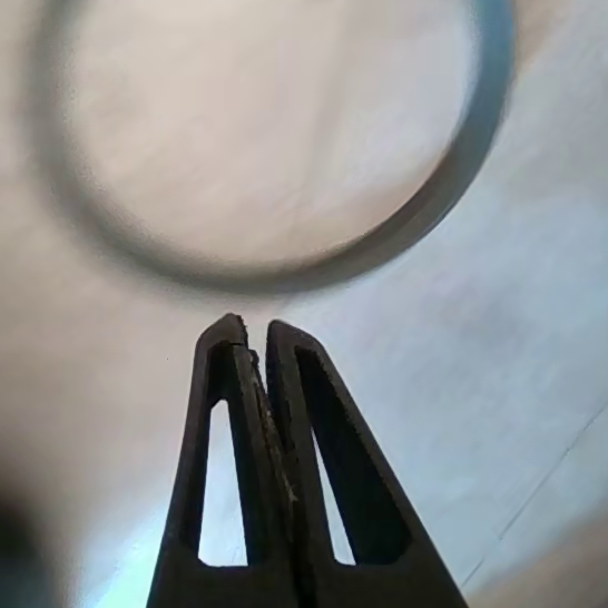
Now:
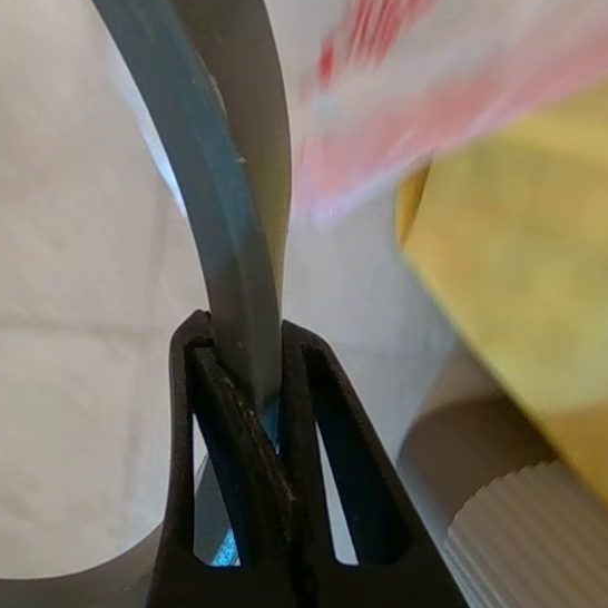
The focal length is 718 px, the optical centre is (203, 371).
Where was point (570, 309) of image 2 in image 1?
out of view
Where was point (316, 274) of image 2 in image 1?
out of view
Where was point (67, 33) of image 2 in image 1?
out of view
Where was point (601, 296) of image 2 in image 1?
out of view
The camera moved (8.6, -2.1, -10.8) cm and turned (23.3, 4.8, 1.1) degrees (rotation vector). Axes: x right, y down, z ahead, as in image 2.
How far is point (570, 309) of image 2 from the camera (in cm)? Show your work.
Same point in image 1: out of view, so can't triangulate
Depth ≈ 36.4 cm
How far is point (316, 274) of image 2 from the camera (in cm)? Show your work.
Same point in image 1: out of view, so can't triangulate
Depth ≈ 49.7 cm
